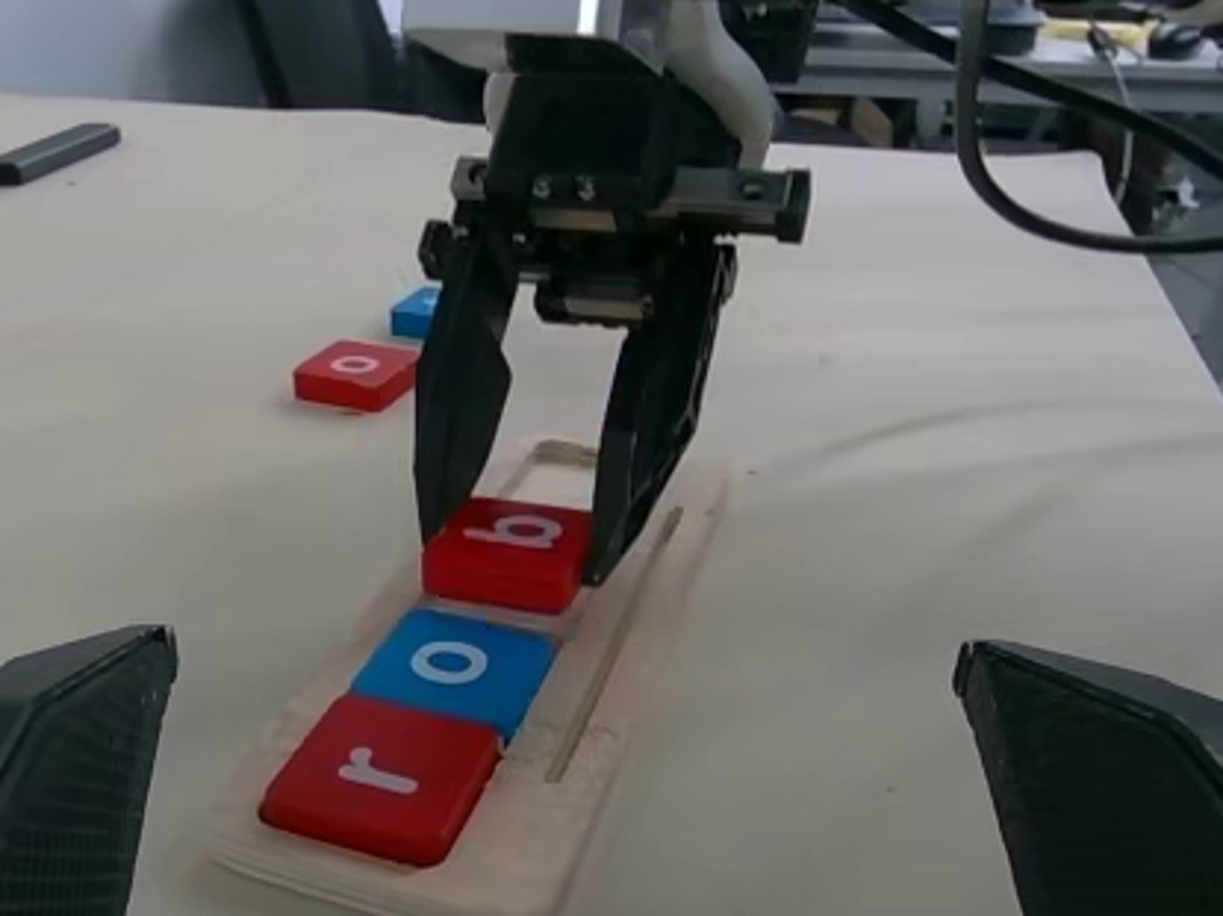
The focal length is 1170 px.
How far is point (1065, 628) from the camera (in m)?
0.281
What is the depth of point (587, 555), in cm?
25.4
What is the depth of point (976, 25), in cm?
22.9
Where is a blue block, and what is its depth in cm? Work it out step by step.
Pixel: (475, 670)
Edge pixels: (385, 644), (534, 692)
Apparent size = √((534 − 385)² + (692 − 644)²) = 157 px
Actual size ≈ 3.4 cm
Distance = focal length × actual size ÷ apparent size = 1170 × 3.4 ÷ 157 = 25.3 cm
